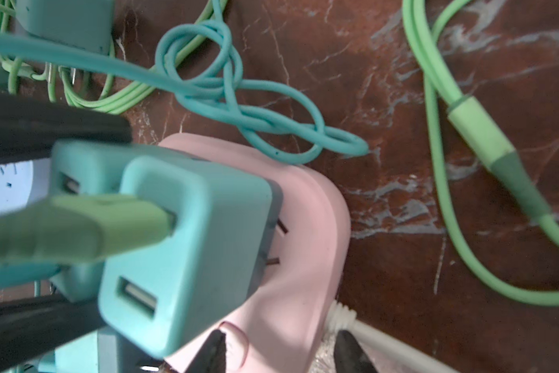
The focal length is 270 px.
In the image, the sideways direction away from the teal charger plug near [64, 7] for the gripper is right.
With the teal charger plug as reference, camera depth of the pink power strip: closer.
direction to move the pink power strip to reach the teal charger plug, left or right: left
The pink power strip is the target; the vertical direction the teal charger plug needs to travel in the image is down.
